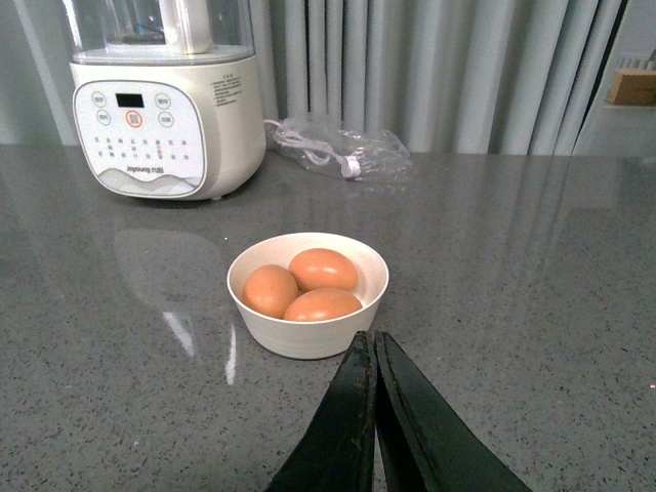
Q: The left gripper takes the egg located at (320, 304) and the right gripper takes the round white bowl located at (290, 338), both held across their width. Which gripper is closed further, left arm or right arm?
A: Left arm
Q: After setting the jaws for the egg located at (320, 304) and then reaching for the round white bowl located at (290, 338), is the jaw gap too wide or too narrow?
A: Too narrow
